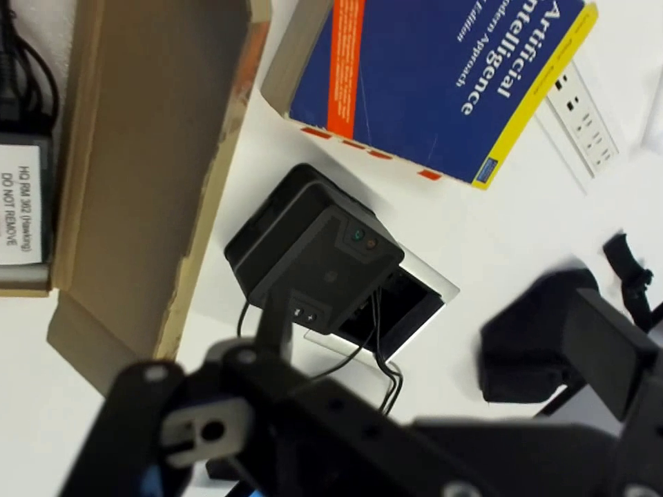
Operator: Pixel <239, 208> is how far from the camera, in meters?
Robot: 0.490 meters
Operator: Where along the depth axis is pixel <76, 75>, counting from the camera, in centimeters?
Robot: 33.3 centimeters
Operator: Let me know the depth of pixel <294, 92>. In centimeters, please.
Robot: 41.0 centimeters
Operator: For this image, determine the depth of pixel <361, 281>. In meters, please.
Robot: 0.511 meters
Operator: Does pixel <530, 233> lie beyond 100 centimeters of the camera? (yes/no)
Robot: no
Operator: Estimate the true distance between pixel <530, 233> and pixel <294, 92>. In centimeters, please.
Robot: 43.3 centimeters
